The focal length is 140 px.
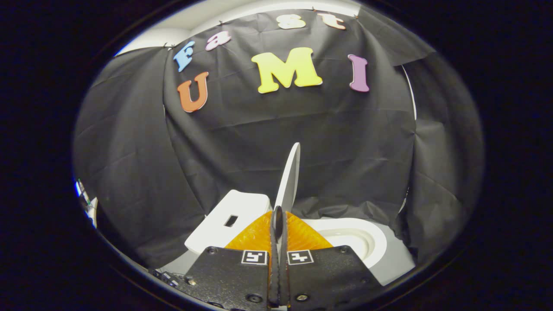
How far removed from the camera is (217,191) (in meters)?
1.25

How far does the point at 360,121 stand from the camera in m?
0.79

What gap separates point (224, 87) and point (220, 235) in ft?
3.31

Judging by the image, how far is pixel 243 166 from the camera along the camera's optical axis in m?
1.09

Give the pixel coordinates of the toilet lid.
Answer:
(290, 175)

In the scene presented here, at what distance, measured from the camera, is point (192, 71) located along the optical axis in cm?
76.4

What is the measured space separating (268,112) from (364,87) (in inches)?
26.71

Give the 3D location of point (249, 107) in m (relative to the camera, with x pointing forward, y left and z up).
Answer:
(0.866, 0.208, 0.384)

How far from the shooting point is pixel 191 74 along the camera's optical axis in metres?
0.78

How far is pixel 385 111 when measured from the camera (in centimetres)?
68.8

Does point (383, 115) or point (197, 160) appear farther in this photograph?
point (197, 160)

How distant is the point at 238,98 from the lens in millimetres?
849

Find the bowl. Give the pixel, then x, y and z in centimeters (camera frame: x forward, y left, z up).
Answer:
(367, 242), at (36.0, -34.2, -38.2)

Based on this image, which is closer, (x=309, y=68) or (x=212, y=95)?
(x=309, y=68)

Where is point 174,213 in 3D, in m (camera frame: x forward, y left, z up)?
(0.897, 0.977, -0.589)

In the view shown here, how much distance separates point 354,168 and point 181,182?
148.5 centimetres

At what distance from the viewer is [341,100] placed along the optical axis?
2.454 feet

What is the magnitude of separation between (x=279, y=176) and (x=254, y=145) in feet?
1.10
